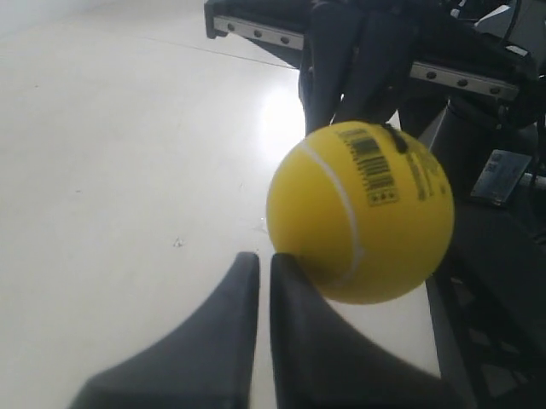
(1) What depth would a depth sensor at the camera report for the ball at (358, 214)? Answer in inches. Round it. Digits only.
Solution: 5
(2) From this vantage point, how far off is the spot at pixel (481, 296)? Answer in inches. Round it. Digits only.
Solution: 15
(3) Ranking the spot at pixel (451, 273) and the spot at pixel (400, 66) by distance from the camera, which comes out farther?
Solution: spot at pixel (451, 273)
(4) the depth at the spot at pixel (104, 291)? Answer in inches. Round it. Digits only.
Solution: 13
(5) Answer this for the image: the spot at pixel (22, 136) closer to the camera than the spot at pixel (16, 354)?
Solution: No
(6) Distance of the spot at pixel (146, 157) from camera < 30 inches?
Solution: Yes
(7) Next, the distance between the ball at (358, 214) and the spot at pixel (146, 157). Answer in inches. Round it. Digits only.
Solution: 16
